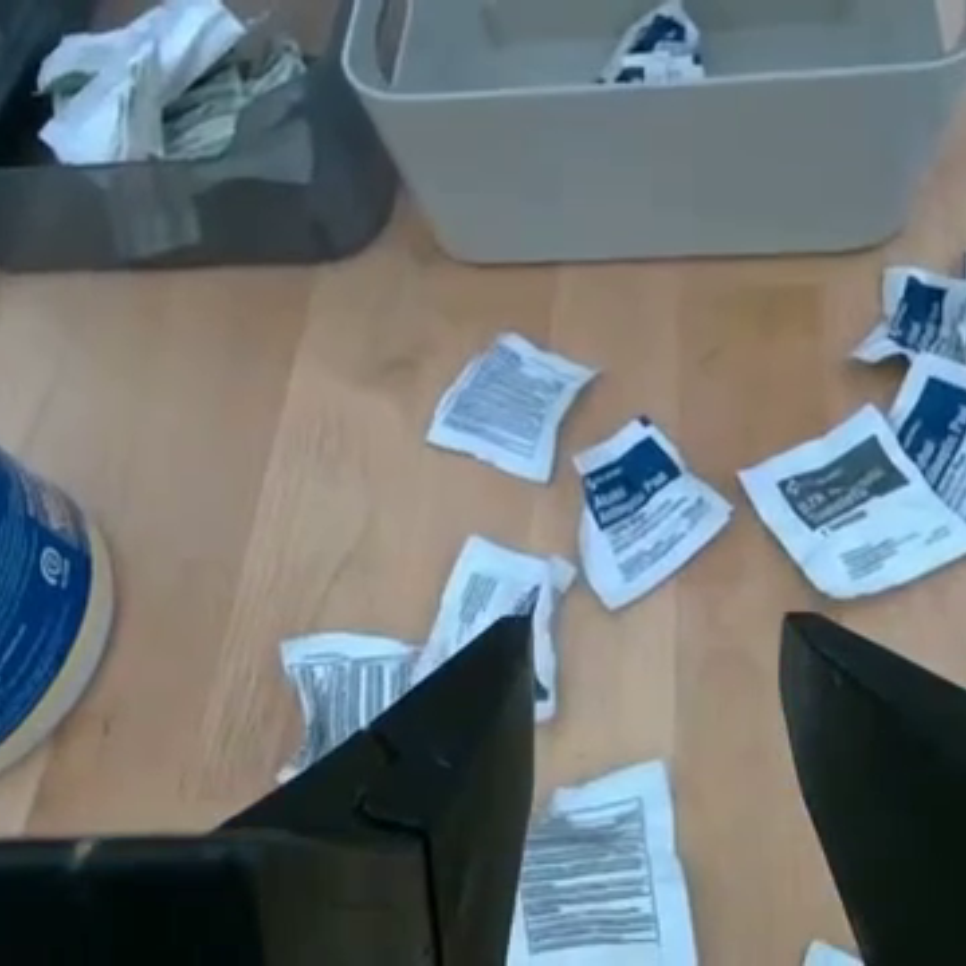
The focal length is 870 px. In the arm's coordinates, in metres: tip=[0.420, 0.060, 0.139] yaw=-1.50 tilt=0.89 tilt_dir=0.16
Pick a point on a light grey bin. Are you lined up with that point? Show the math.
Light grey bin: pixel (672, 135)
Where the gripper would land if it went straight down: (668, 830)
Error right in the picture ~ 0.012 m
Error up in the picture ~ 0.186 m
Picture right, in the arm's axes = (cos(yaw), sin(yaw)) = (cos(-1.50), sin(-1.50)) = (0.071, -0.997)
Picture up, in the arm's axes = (-sin(yaw), cos(yaw)) = (0.997, 0.071)
Move = error right * picture right + error up * picture up = 0.012 * (0.071, -0.997) + 0.186 * (0.997, 0.071) = (0.186, 0.001) m
Goal = tip + move = (0.420, 0.060) + (0.186, 0.001) = (0.606, 0.061) m
Distance to move = sqrt(0.186**2 + 0.001**2) = 0.186 m
Lined up (within 0.02 m)? 0.186 >= 0.02, so no
